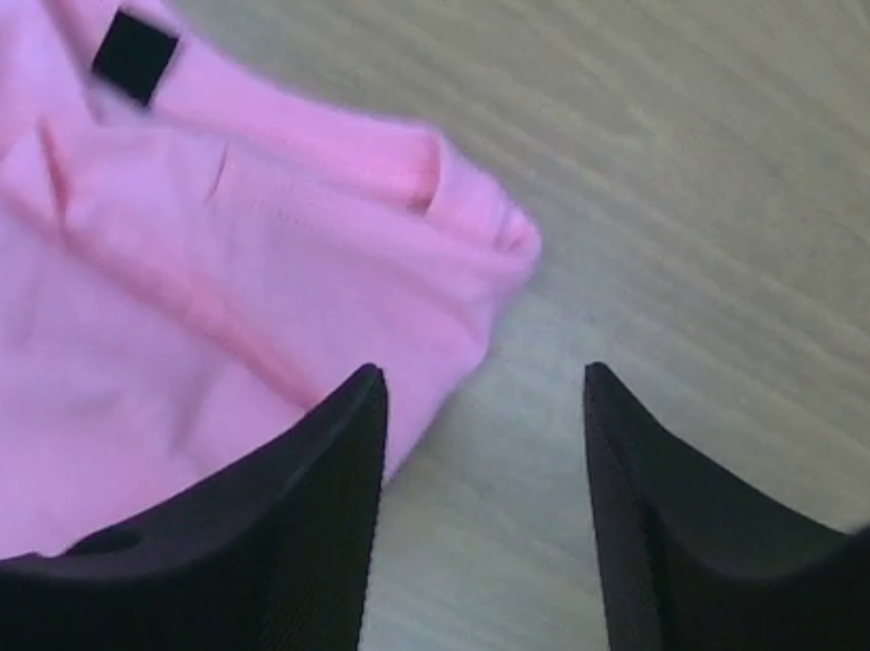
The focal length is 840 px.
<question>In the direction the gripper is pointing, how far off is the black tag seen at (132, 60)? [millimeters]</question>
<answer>94 mm</answer>
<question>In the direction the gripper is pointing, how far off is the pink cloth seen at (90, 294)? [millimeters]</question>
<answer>40 mm</answer>
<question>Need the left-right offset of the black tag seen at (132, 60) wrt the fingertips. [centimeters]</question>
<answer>Left by 8.9 cm</answer>
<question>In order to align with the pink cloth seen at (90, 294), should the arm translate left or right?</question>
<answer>Left</answer>
